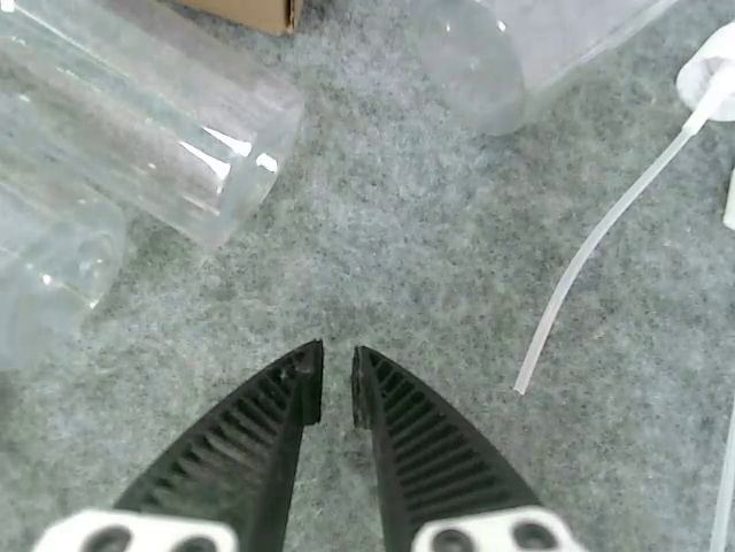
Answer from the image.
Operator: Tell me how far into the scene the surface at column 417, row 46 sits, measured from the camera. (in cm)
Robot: 15.5 cm
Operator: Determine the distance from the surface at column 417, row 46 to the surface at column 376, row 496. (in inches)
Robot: 5.1 in
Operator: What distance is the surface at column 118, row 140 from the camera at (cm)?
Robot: 14.0 cm
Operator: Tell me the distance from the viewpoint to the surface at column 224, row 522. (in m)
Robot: 0.075 m
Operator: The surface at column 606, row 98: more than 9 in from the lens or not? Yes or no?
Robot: no
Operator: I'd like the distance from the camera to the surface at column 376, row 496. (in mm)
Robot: 138 mm
